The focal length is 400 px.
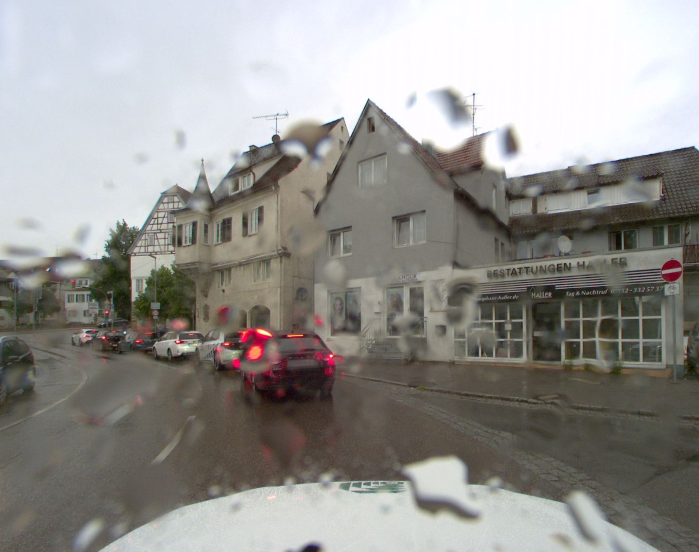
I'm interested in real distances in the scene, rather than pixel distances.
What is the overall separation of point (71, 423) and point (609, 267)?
14.5m

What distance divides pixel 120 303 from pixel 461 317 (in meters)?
72.6

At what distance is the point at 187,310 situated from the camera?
37353 millimetres

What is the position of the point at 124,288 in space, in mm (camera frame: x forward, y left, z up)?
(70667, 38510, -2373)

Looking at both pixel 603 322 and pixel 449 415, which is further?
pixel 603 322

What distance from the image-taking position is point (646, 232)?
67.6 feet

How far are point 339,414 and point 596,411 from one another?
487cm

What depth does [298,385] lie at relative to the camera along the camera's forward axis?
8176 millimetres

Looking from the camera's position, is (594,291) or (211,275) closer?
(594,291)

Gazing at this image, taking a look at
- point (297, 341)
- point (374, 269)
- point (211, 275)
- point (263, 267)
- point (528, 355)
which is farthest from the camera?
point (211, 275)

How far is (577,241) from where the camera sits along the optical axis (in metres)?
22.1

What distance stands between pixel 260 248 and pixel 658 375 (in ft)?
63.4

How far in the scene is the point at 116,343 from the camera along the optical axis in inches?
1161

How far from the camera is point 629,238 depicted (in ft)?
78.7

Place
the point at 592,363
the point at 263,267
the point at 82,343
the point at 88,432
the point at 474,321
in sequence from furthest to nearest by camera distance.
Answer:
the point at 82,343, the point at 263,267, the point at 474,321, the point at 592,363, the point at 88,432

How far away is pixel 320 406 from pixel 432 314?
9155 millimetres

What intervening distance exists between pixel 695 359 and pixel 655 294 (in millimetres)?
3656

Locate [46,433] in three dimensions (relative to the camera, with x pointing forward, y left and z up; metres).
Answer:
(6.30, 4.82, -2.48)

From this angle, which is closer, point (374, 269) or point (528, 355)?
point (528, 355)

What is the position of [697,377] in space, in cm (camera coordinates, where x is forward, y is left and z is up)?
(1107, -1024, -293)

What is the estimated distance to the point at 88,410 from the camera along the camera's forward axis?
7870 mm

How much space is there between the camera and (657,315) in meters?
11.1

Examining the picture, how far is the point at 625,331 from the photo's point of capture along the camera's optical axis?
12.2 meters
